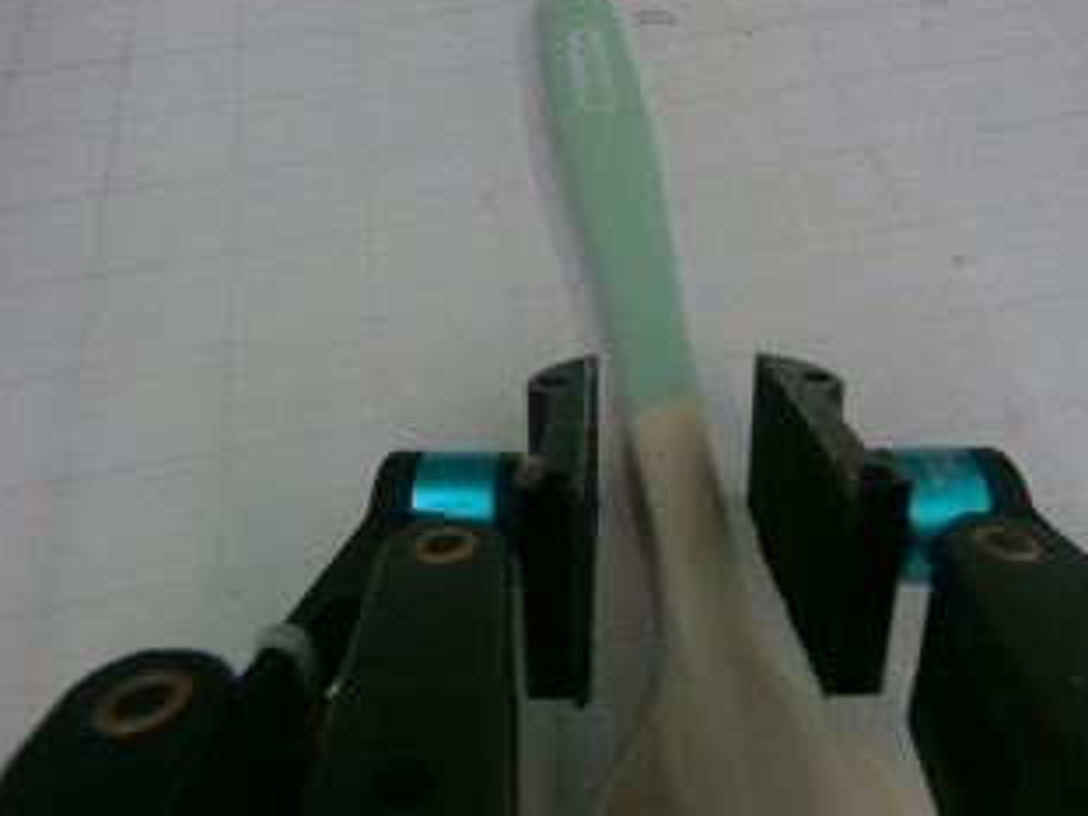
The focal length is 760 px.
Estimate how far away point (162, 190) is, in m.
0.140
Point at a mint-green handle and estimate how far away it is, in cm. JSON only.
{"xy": [596, 103], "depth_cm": 14.5}
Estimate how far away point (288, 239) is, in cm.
13.4
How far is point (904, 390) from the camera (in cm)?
11.6
